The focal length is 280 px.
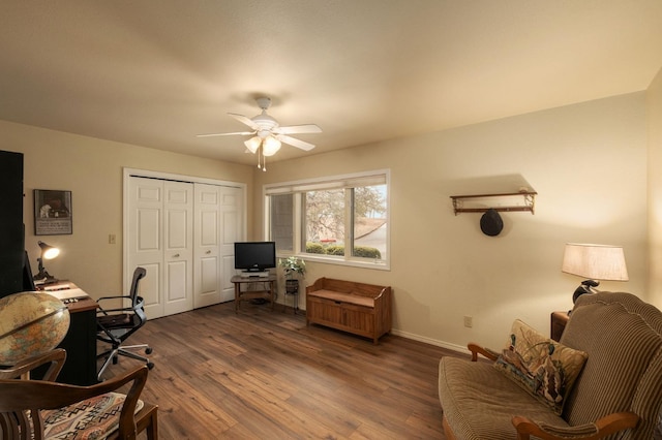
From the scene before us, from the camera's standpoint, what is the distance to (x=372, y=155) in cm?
380

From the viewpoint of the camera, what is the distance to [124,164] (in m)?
3.82

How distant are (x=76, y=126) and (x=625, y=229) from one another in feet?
18.2

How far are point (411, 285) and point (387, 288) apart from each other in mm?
297

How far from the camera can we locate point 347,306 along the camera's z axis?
3.51 metres

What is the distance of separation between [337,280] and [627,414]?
3183 millimetres

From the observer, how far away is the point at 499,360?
1.95 m

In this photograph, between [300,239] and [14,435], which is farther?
[300,239]

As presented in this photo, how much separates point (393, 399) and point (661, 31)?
2944 millimetres

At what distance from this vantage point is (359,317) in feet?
11.2

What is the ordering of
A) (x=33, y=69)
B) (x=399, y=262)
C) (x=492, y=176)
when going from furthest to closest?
(x=399, y=262) > (x=492, y=176) > (x=33, y=69)

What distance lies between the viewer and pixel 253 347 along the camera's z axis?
3.20m

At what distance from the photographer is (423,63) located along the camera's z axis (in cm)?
188

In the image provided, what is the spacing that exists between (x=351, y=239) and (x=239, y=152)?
7.16 ft

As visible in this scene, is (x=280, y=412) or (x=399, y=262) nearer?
(x=280, y=412)

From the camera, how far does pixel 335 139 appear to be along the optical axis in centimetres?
365

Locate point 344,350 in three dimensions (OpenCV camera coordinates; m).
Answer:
(0.16, 1.48, 3.14)

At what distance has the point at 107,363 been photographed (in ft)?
8.63

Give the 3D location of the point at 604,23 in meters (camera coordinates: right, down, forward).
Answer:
(1.47, -1.06, 1.49)

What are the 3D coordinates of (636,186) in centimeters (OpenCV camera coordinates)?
(253, -28, 230)

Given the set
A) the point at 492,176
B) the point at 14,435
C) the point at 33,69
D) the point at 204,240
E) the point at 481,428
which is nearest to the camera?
the point at 14,435

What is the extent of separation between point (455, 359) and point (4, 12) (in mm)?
3393

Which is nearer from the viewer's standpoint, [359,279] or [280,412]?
[280,412]
